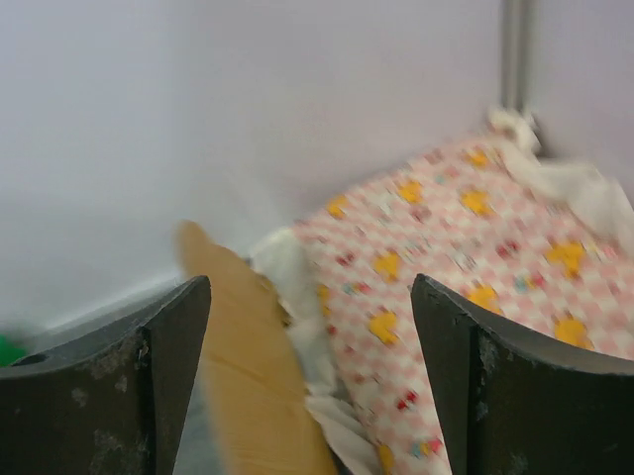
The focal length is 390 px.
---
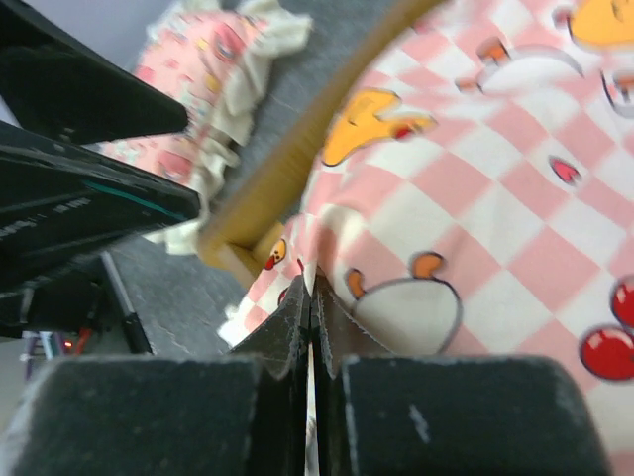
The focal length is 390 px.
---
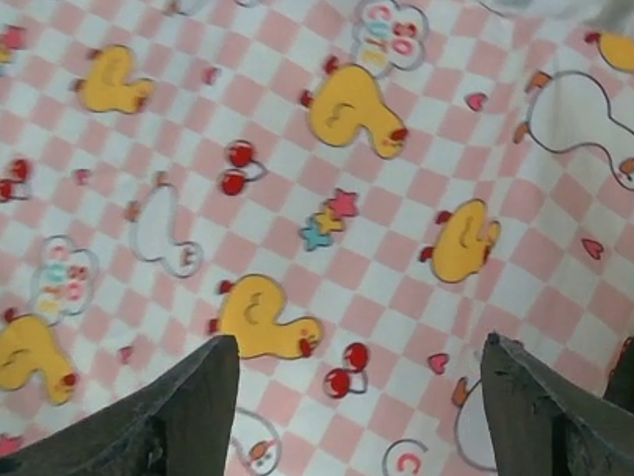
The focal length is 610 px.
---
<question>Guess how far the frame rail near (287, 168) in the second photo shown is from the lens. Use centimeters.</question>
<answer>around 22.5 centimetres</answer>
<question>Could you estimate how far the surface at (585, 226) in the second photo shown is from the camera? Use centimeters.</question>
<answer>around 12.5 centimetres</answer>
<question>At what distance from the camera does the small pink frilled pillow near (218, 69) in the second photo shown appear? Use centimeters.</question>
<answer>around 34.6 centimetres</answer>
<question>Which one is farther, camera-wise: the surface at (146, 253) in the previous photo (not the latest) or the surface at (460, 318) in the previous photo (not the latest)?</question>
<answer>the surface at (146, 253) in the previous photo (not the latest)</answer>
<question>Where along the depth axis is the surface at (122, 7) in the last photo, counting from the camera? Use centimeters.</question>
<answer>around 33.7 centimetres</answer>
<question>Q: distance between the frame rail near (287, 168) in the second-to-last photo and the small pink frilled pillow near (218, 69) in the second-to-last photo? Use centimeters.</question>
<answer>around 17.9 centimetres</answer>
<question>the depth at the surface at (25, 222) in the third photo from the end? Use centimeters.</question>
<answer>around 57.7 centimetres</answer>
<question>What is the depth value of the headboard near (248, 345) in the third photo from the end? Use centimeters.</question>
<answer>around 35.2 centimetres</answer>
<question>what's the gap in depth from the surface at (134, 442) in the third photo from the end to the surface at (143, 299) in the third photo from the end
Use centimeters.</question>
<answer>around 63.5 centimetres</answer>
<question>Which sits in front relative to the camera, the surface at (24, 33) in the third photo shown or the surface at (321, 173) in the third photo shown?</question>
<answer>the surface at (321, 173) in the third photo shown</answer>
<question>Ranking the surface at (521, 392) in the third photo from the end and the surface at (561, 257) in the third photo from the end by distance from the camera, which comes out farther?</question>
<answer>the surface at (561, 257) in the third photo from the end</answer>
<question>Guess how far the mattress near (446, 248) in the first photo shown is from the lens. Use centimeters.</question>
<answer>around 49.2 centimetres</answer>
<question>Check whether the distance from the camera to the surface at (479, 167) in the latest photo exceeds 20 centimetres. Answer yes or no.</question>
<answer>yes</answer>
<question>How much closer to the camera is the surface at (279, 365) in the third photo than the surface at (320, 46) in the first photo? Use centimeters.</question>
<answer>18.9 centimetres</answer>
